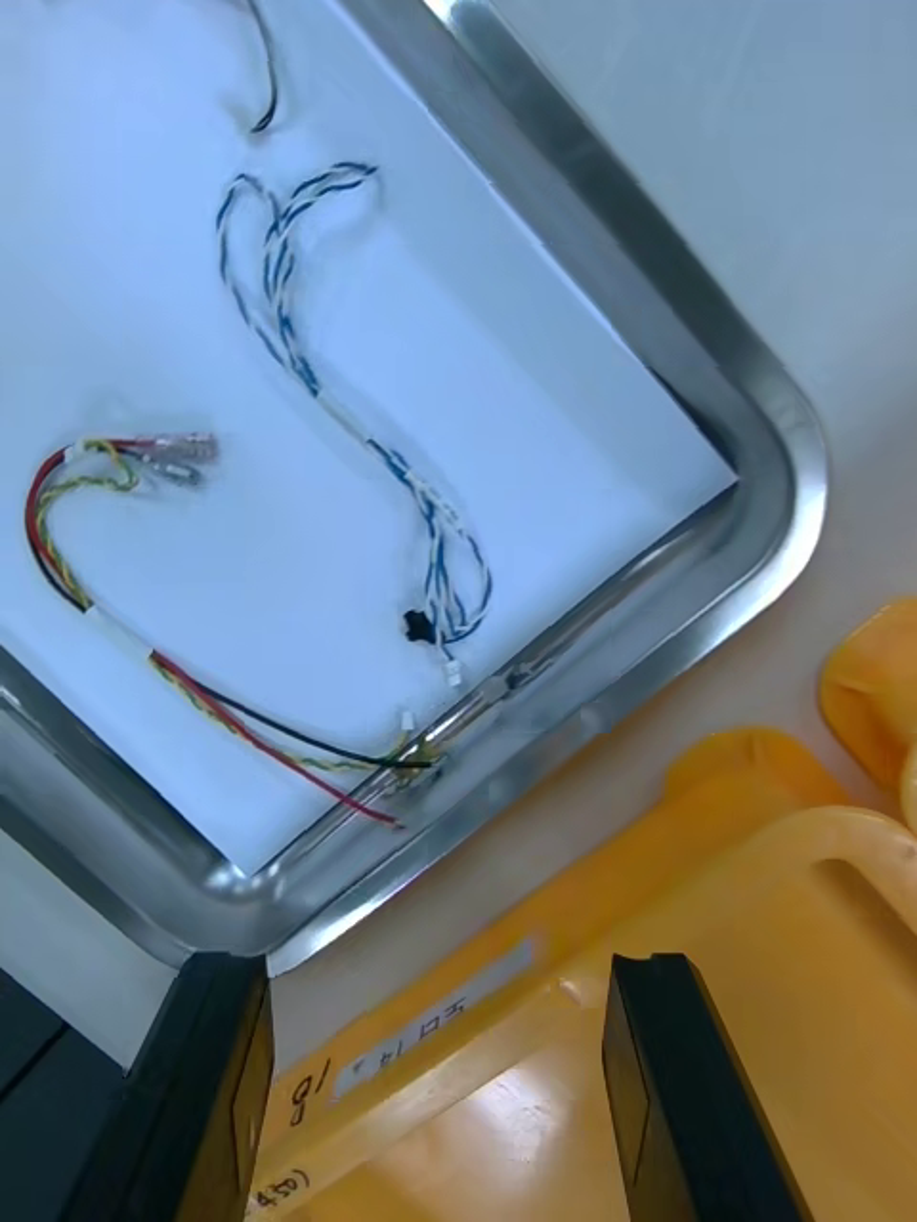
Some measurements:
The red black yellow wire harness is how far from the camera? approximately 22.7 cm
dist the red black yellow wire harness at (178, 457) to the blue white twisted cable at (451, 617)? approximately 9.6 cm
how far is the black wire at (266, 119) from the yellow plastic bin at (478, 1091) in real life approximately 33.9 cm
